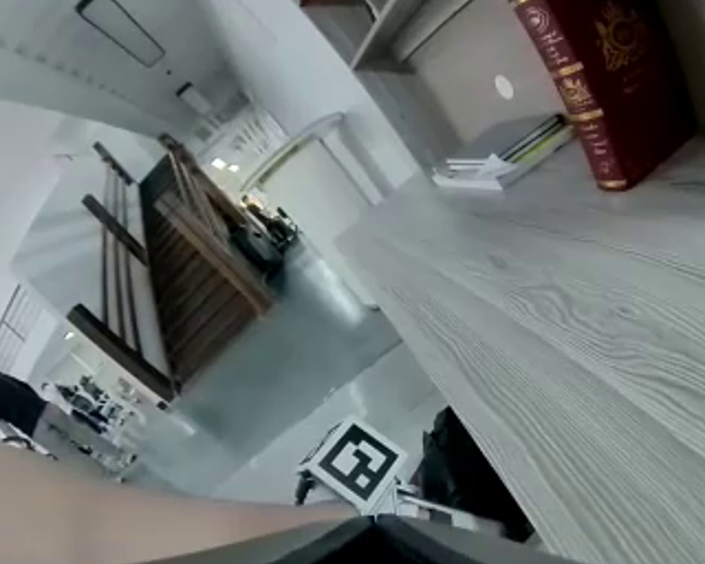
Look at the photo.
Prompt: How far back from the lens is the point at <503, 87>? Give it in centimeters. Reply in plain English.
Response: The estimated depth of the point at <503, 87> from the camera is 60.8 centimeters.

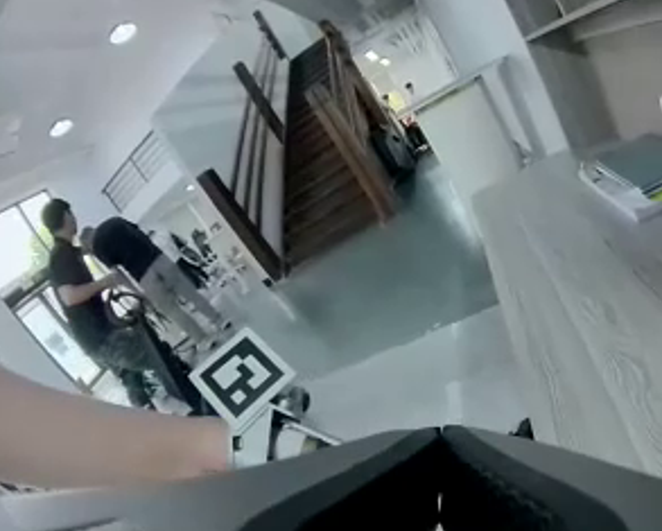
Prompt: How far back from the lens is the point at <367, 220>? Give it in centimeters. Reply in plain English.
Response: The estimated depth of the point at <367, 220> from the camera is 323.5 centimeters.

